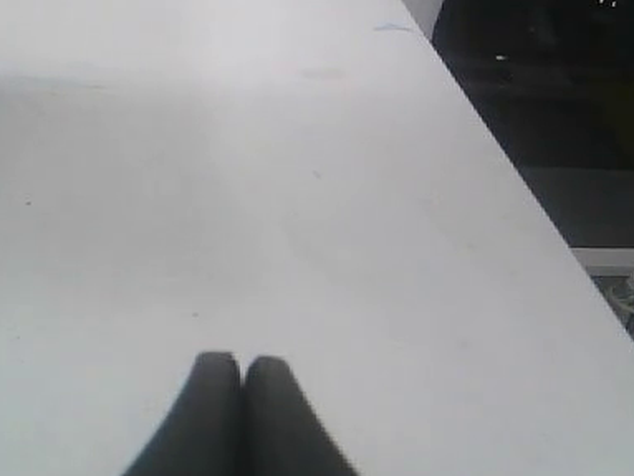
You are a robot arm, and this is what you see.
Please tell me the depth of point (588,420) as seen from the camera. 34 cm, roughly.
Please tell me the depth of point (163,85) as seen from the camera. 48 cm, roughly.
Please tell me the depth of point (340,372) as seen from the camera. 33 cm, roughly.
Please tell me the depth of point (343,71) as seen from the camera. 53 cm, roughly.
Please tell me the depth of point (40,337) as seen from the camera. 31 cm, roughly.
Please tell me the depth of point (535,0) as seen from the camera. 274 cm, roughly.
